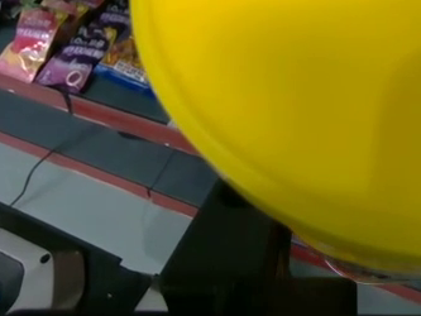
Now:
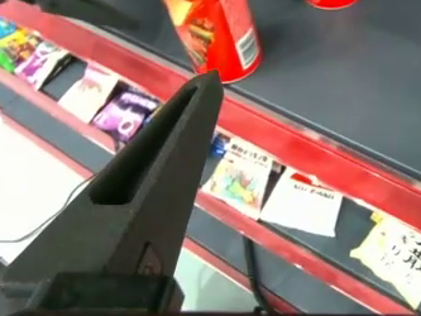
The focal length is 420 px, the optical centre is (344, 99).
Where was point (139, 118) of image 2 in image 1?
[87, 68]
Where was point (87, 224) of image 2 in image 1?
on the gripper
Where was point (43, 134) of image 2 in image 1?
out of view
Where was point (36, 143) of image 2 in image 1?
out of view
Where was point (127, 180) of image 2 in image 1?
on the gripper
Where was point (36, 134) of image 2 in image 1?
out of view
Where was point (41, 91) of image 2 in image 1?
out of view
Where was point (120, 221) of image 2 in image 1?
on the gripper
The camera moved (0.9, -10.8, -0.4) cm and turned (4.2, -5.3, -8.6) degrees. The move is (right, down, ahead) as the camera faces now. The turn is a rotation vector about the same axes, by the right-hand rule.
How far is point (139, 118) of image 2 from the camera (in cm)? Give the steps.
In image 1: (87, 68)
Lens distortion: small
Without the rotation = (87, 68) rotated by (-4.2, 5.3, 8.6) degrees = (144, 66)
Shift in y = 66 - 118 = -52 px
Pixels from centre = 66 - 99 = -33 px
Depth = (focal length · move down - pixels from centre · move ahead) / shift = (420 · (-10.8) - (-33) · (-0.4)) / (-52) = (-4536 - 13.2) / (-52) = -4549.2 / (-52) = 87.5 cm
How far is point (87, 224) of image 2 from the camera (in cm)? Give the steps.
In image 1: it moves with the camera, so can't triangulate
Depth by eye ≈ 7.3 cm
